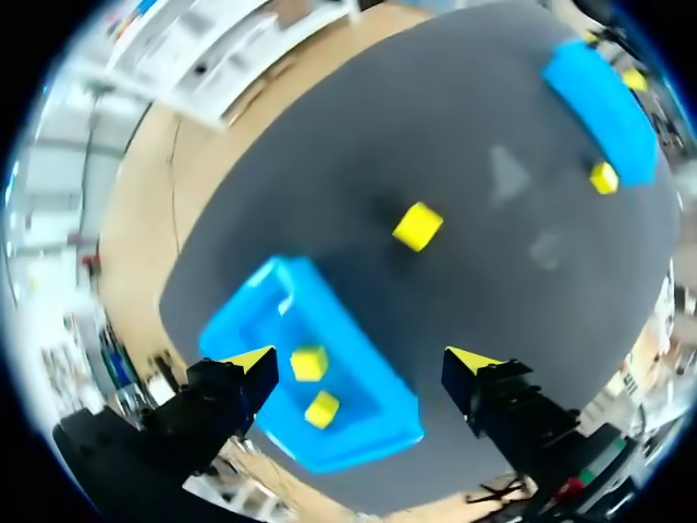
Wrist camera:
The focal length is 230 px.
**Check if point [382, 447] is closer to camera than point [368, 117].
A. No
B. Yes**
B. Yes

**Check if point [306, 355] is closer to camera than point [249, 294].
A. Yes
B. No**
B. No

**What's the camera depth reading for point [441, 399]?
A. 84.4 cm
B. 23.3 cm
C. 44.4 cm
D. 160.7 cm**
B. 23.3 cm

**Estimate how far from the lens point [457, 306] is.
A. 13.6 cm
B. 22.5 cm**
B. 22.5 cm

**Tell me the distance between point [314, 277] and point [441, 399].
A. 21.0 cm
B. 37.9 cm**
A. 21.0 cm

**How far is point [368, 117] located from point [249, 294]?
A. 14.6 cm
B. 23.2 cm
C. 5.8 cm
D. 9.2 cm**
B. 23.2 cm

